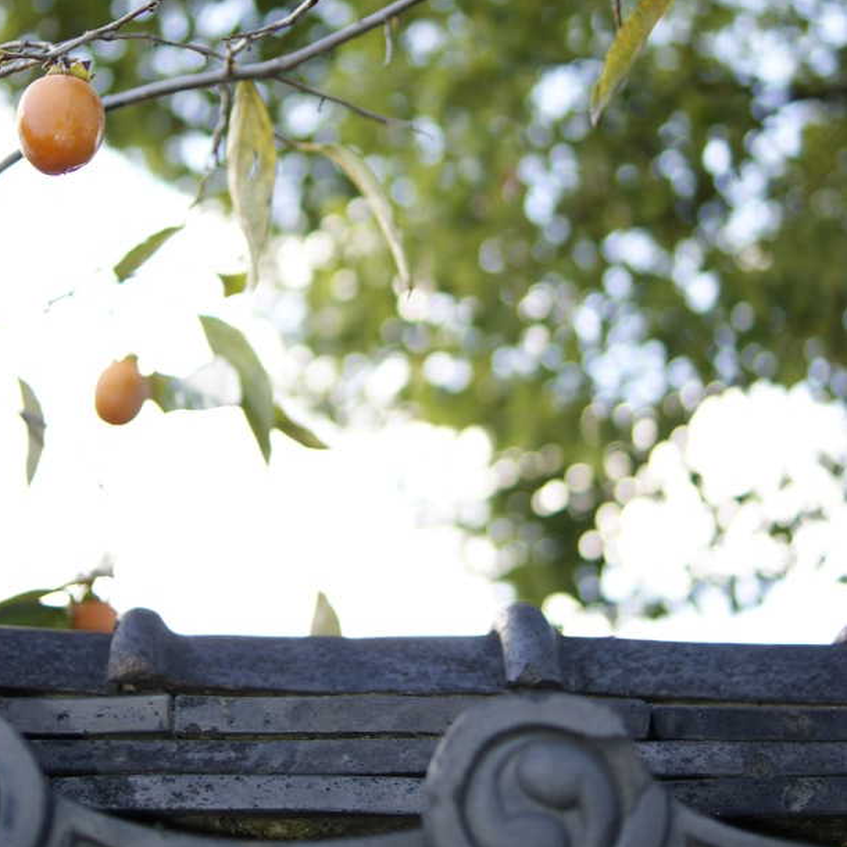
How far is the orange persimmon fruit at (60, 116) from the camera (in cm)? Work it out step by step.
Endpoints: (56, 69), (56, 176)
Actual size ≈ 8.8 cm
Size in the image = 176 - 69 = 107 px
Focal length ≈ 1480 px
Depth = focal length × actual size / size in the image = 1480 × 8.8 / 107 = 121.7 cm
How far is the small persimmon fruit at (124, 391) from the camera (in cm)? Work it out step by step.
Endpoints: (124, 357), (123, 426)
Actual size ≈ 7.6 cm
Size in the image = √((124 - 123)² + (426 - 357)²) = 69 px
Depth = focal length × actual size / size in the image = 1480 × 7.6 / 69 = 163.0 cm
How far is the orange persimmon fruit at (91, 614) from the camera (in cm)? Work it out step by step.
Endpoints: (70, 614), (118, 614)
Actual size ≈ 5.2 cm
Size in the image = 118 - 70 = 48 px
Depth = focal length × actual size / size in the image = 1480 × 5.2 / 48 = 160.3 cm
